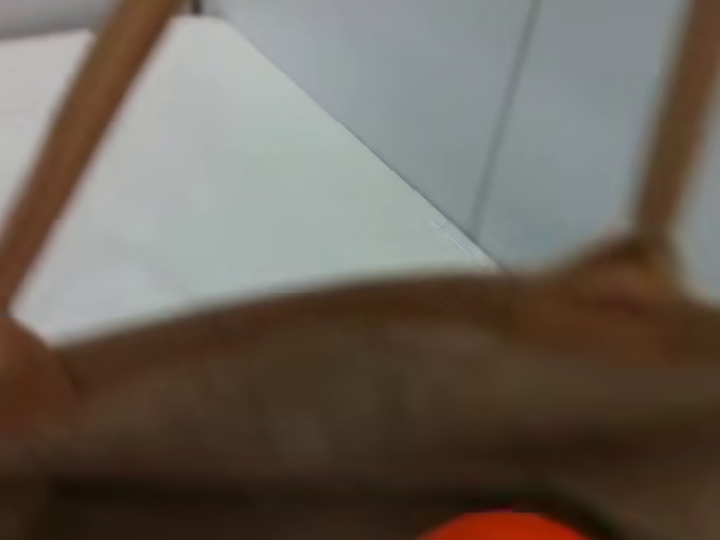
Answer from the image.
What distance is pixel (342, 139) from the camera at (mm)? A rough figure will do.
711
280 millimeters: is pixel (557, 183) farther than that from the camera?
yes
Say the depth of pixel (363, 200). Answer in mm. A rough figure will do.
649
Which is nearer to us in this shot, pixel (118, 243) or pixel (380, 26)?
pixel (118, 243)
